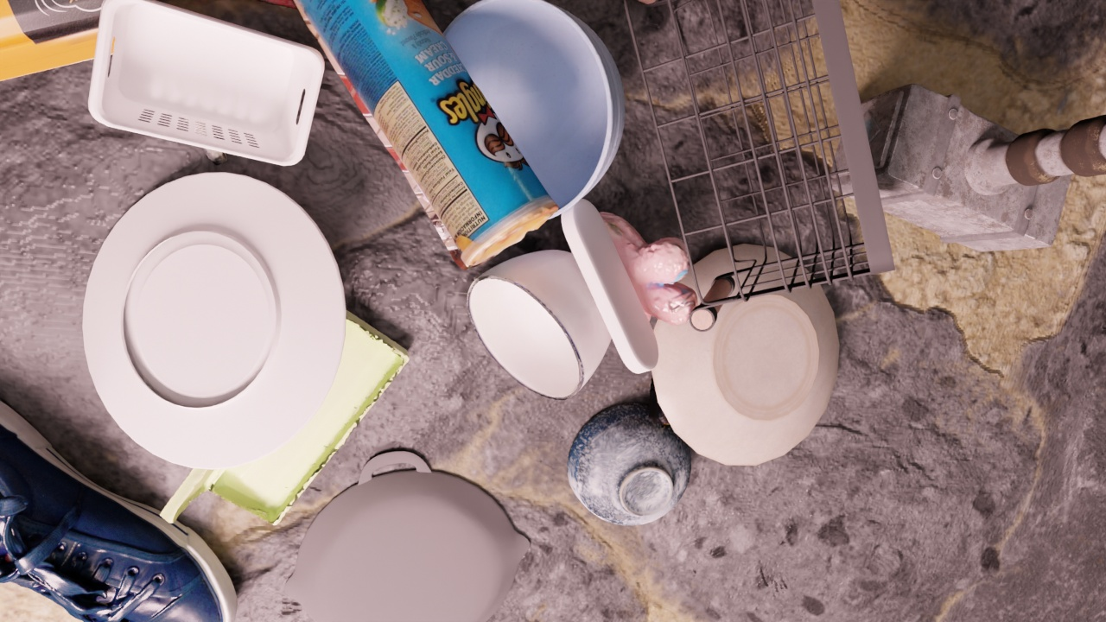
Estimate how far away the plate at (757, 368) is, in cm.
66.6
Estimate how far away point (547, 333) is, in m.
0.578
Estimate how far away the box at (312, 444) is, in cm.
61.7
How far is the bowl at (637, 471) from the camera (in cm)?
69.5
